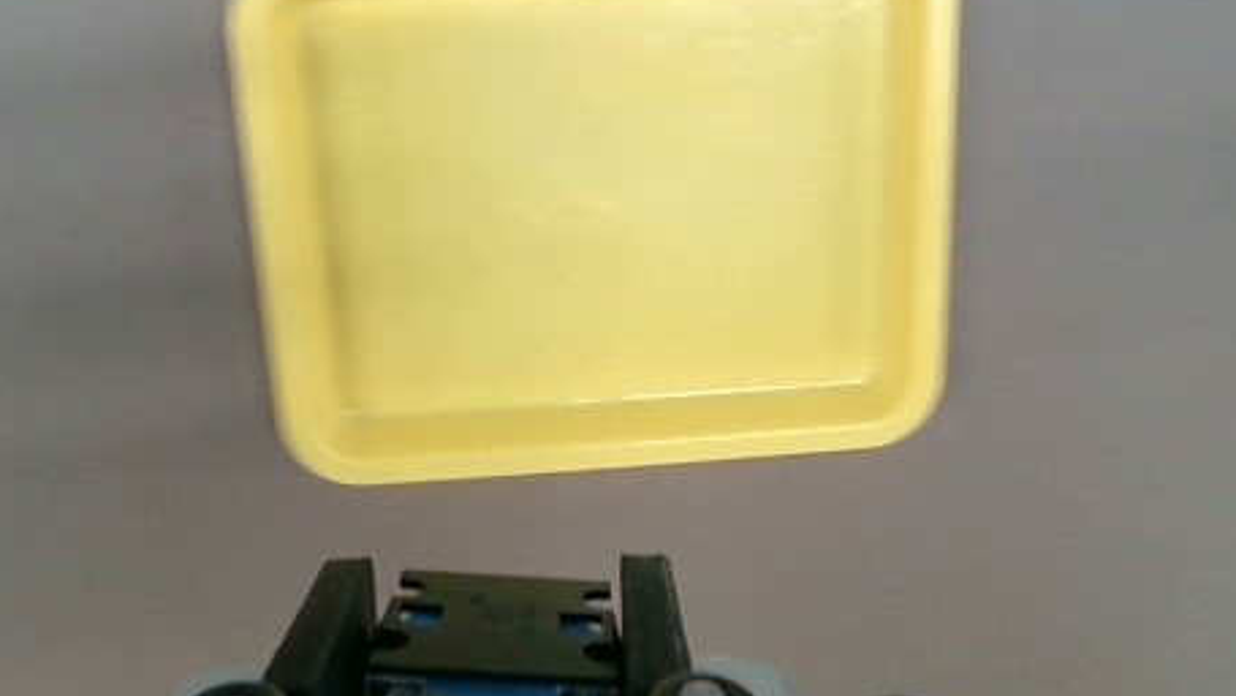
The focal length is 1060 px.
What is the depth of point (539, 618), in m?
0.15
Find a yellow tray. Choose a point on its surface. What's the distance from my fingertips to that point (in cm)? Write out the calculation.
Where the fingertips would meet: at (494, 610), depth ~ 16.4 cm
Yellow tray: at (601, 194), depth ~ 52.7 cm
Forward = object depth - fingertip depth = 52.7 - 16.4 = 36.3 cm
Right of the fingertips ~ 3.0 cm
Down from the fingertips ~ -7.6 cm
Straight-line distance = sqrt(forward**2 + right**2 + down**2) = sqrt(36.3**2 + 3.0**2 + (-7.6)**2) = 37.2 cm
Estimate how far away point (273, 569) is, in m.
0.57
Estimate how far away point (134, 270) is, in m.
0.53
